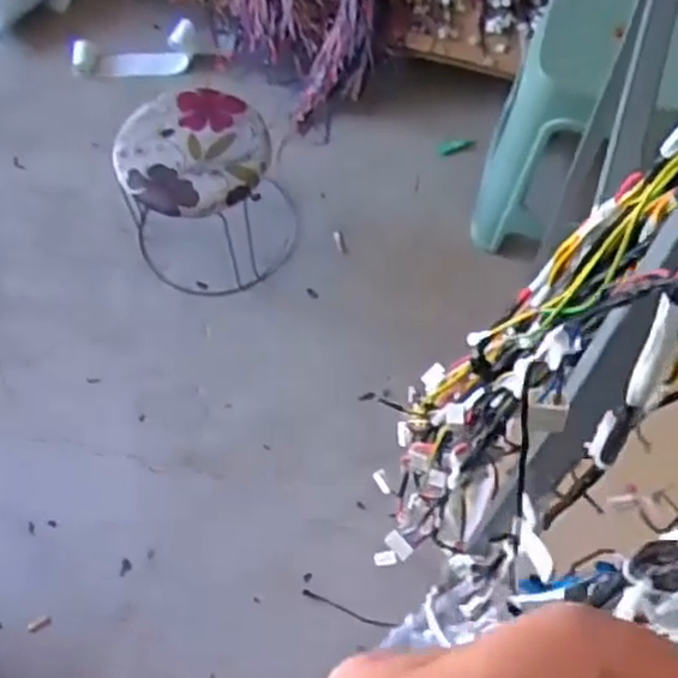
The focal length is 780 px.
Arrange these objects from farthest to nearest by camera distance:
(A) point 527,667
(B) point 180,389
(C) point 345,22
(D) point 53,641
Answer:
(C) point 345,22 → (B) point 180,389 → (D) point 53,641 → (A) point 527,667

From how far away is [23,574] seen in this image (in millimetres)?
1312

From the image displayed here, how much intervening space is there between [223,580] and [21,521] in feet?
1.210

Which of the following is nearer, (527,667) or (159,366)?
(527,667)

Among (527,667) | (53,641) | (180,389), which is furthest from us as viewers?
(180,389)

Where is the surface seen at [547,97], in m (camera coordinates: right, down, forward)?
(0.331, -0.382, 1.242)

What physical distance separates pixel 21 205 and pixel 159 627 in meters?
0.894

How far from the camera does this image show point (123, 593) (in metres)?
1.324

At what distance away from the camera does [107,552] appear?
1.349m

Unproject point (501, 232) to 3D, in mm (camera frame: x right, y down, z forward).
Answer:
(305, -201, 1476)

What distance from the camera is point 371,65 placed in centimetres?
162.5

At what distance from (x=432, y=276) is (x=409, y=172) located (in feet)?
0.801

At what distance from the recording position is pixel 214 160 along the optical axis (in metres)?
1.320

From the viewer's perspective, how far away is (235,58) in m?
1.737

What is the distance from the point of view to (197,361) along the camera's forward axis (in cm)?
148.5

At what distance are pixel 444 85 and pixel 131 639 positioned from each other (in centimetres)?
121.8

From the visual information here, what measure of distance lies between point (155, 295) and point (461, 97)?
75.1 cm

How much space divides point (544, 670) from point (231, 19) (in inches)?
68.45

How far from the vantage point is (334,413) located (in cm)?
142.9

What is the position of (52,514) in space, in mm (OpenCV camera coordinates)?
(-501, 306, 1365)

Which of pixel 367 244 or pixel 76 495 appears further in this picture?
pixel 367 244

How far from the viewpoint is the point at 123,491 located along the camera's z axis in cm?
139.1
